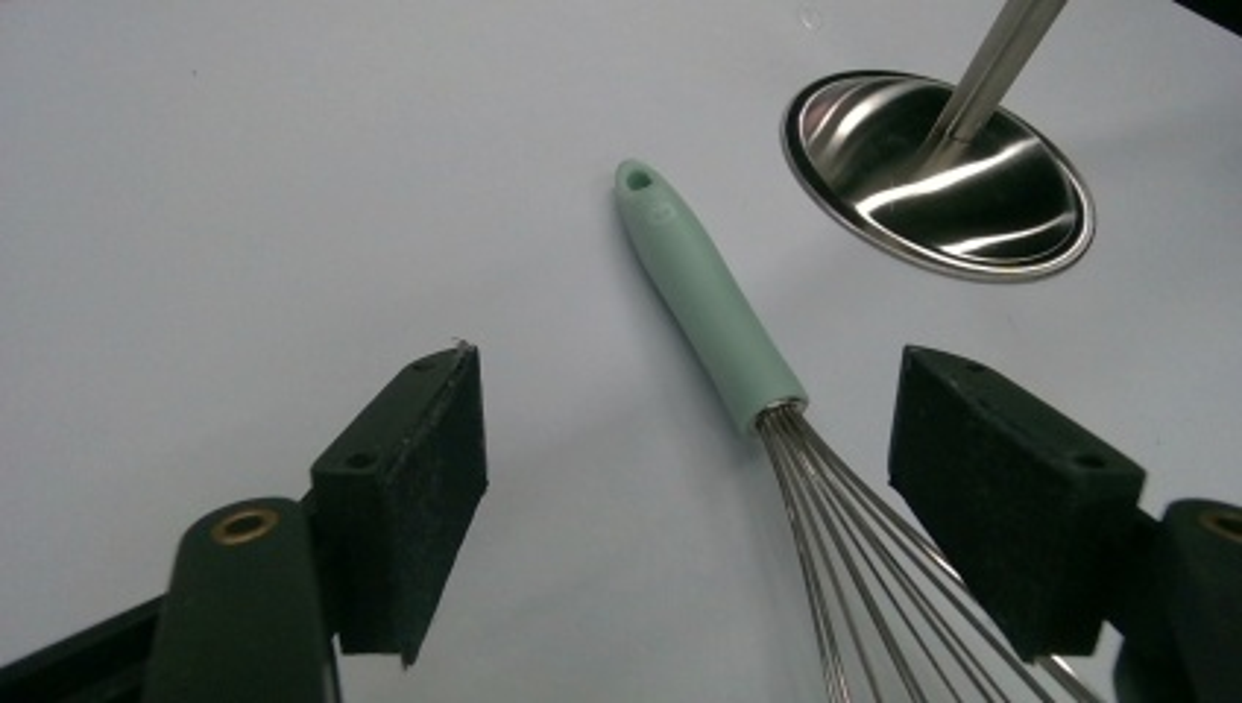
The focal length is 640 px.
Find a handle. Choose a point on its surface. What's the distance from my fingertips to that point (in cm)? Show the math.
Where the fingertips would meet: pixel (675, 394), depth ≈ 11.4 cm
Handle: pixel (704, 300), depth ≈ 20.2 cm
Ahead = object depth - fingertip depth = 20.2 - 11.4 = 8.8 cm
Right of the fingertips ≈ 1.7 cm
Down from the fingertips ≈ -2.4 cm
Total distance = √(ahead² + right² + down²) = √(8.8² + 1.7² + (-2.4)²) = 9.3 cm
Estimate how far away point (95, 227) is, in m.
0.218
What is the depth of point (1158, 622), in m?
0.062
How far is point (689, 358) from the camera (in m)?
0.216
